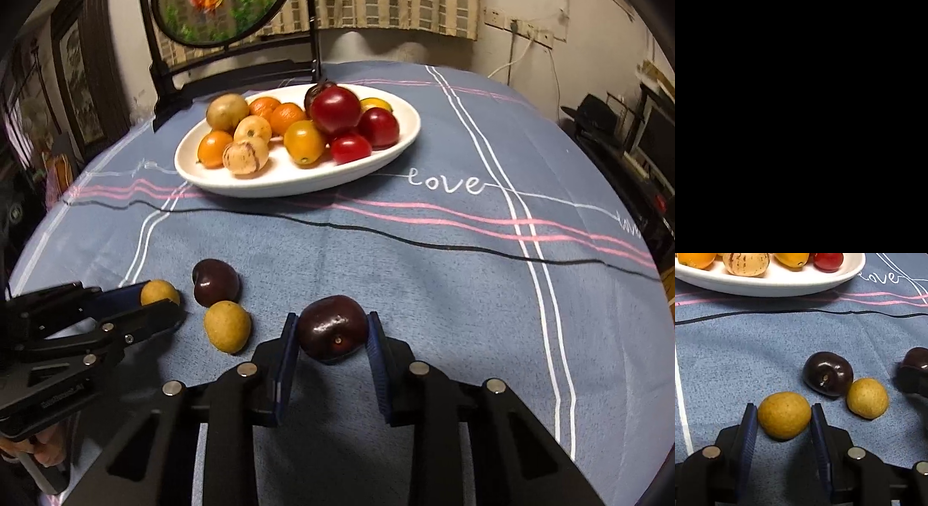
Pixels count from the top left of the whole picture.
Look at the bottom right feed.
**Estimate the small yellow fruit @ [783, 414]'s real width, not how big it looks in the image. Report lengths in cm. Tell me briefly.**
Approximately 2.8 cm.

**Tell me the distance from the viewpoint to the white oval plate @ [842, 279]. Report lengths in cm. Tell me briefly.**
Close to 17.9 cm.

